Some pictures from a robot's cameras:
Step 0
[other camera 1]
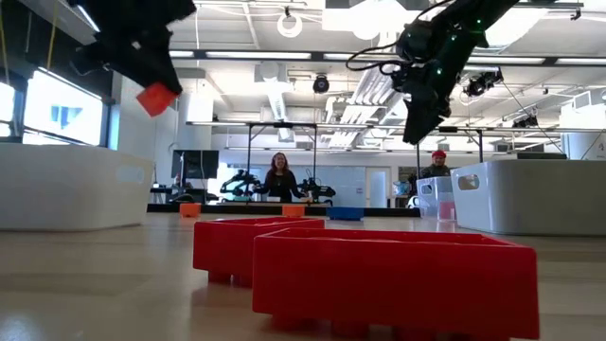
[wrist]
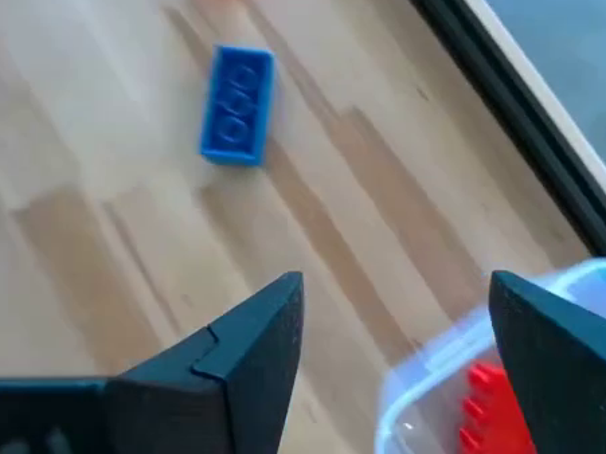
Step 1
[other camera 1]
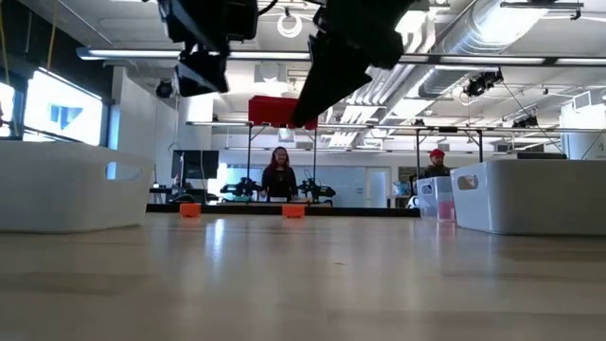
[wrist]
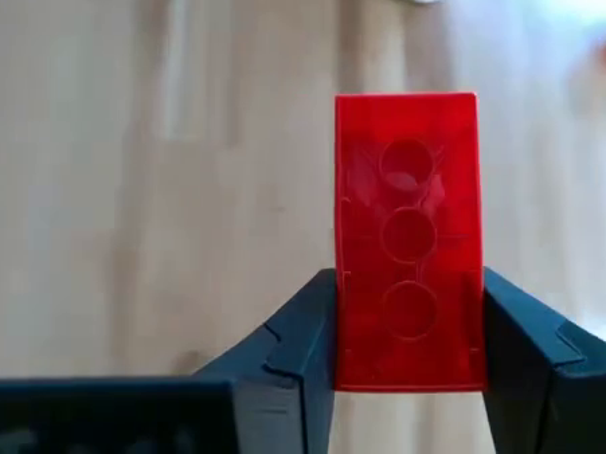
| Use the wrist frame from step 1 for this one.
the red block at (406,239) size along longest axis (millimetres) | 64 |
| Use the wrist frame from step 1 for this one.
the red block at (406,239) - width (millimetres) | 31 |
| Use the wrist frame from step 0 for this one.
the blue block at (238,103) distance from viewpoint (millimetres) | 250 |
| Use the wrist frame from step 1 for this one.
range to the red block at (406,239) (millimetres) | 93 |
